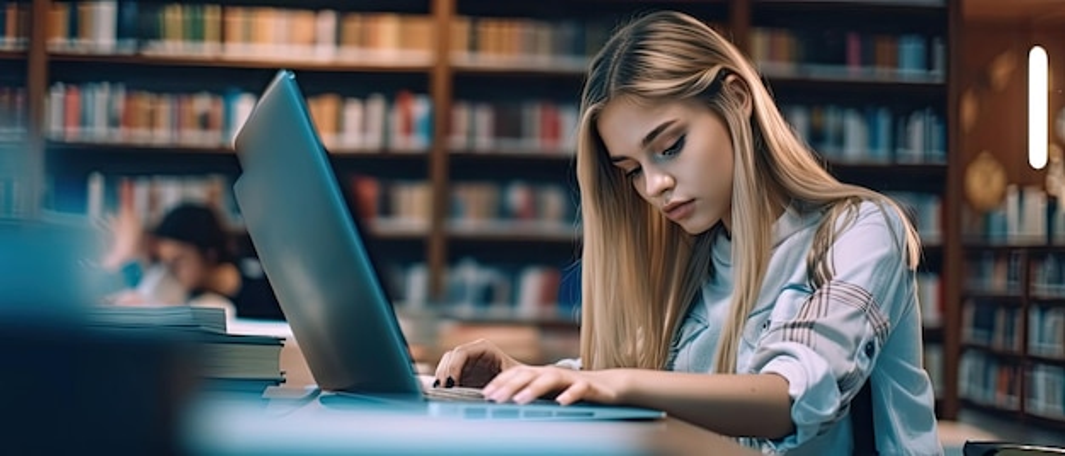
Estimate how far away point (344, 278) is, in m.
0.875
